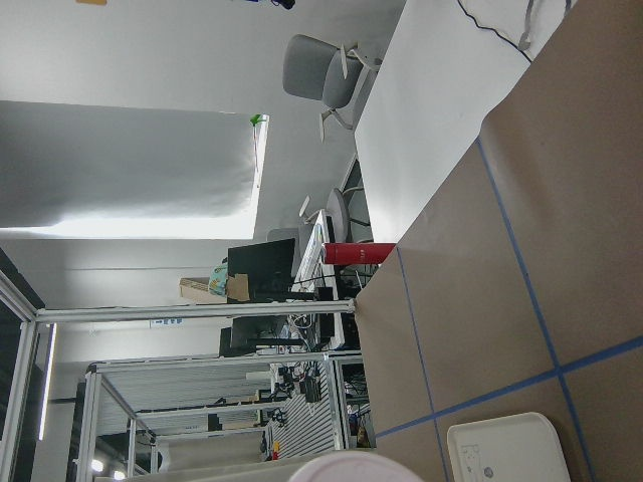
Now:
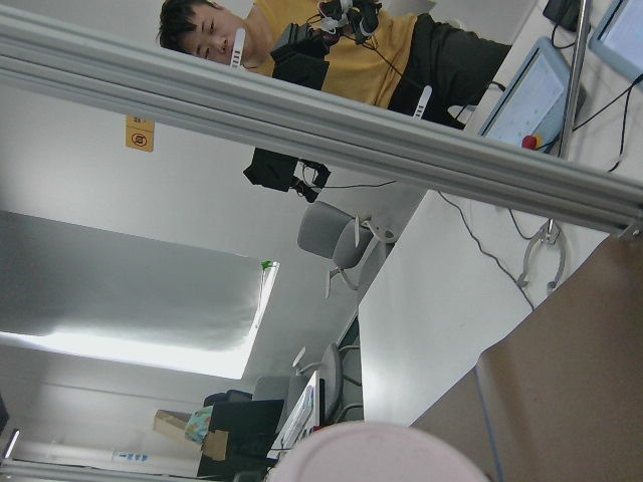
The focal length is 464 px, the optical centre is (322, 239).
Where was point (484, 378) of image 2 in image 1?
[488, 142]
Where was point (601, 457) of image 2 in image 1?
[611, 174]
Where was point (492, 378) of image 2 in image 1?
[496, 141]
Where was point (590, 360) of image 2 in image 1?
[600, 82]
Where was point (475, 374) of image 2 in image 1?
[479, 142]
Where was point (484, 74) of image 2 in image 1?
out of view
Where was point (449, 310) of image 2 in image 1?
[448, 103]
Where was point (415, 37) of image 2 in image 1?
out of view
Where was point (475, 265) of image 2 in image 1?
[473, 44]
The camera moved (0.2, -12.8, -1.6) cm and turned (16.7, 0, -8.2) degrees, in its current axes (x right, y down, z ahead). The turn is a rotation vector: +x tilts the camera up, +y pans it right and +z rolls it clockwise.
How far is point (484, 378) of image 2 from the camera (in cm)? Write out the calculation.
In image 1: (488, 142)
Lens distortion: small
Without the rotation = (488, 142) rotated by (-16.7, 0, 8.2) degrees = (489, 303)
Shift in y = 303 − 378 = -75 px
Pixels from centre = 303 − 239 = 64 px
Depth = (focal length × move down − pixels from centre × move ahead) ÷ shift = (464 × (-12.8) − 64 × (-1.6)) ÷ (-75) = (-5939.2 − (-102.4)) ÷ (-75) = -5836.8 ÷ (-75) = 77.8 cm
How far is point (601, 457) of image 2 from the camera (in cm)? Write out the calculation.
In image 1: (611, 174)
Lens distortion: small
Without the rotation = (611, 174) rotated by (-16.7, 0, 8.2) degrees = (612, 353)
Shift in y = 353 − 457 = -104 px
Pixels from centre = 353 − 239 = 114 px
Depth = (focal length × move down − pixels from centre × move ahead) ÷ shift = (464 × (-12.8) − 114 × (-1.6)) ÷ (-104) = (-5939.2 − (-182.4)) ÷ (-104) = -5756.8 ÷ (-104) = 55.4 cm
